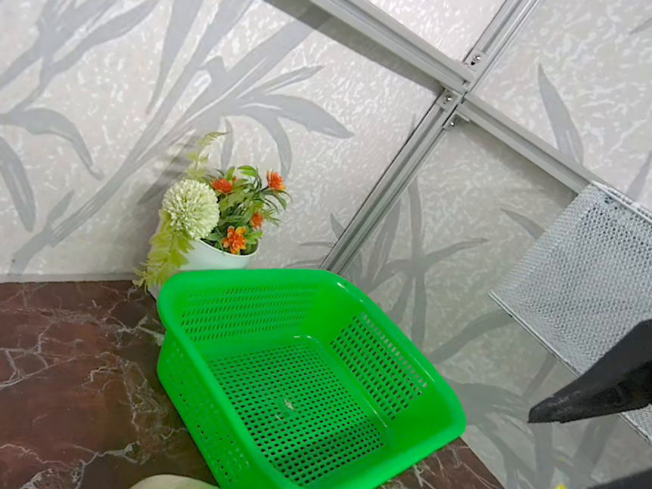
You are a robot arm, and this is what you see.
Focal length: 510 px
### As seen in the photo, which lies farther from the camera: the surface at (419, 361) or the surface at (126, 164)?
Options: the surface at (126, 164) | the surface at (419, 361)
the surface at (419, 361)

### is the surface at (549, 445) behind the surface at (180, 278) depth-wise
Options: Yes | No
Yes

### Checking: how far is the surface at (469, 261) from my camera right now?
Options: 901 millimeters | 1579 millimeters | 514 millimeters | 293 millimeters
901 millimeters

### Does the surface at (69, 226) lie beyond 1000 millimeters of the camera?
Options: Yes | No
No

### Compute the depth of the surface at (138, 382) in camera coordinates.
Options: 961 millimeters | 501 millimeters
501 millimeters

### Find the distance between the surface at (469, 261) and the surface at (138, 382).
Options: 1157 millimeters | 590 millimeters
590 millimeters

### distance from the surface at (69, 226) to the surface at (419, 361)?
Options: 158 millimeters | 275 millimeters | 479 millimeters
479 millimeters

